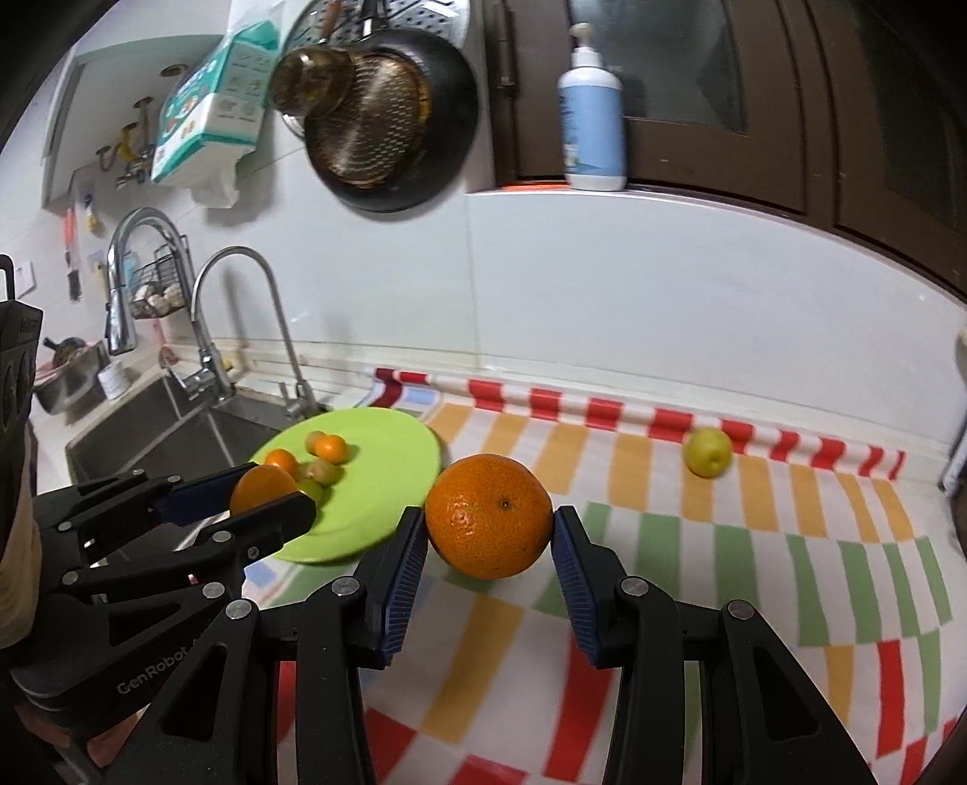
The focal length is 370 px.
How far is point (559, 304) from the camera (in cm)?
36.7
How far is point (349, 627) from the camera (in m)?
0.068
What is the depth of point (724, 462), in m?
0.298
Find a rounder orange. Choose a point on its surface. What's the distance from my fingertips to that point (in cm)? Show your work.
Where the fingertips would meet: pixel (491, 518), depth ≈ 12.9 cm
Rounder orange: pixel (488, 516), depth ≈ 10.6 cm
Ahead = object depth − fingertip depth = 10.6 − 12.9 = -2.3 cm
Right of the fingertips ≈ -0.1 cm
Down from the fingertips ≈ -0.7 cm
Distance = √(ahead² + right² + down²) = √((-2.3)² + (-0.1)² + (-0.7)²) = 2.4 cm
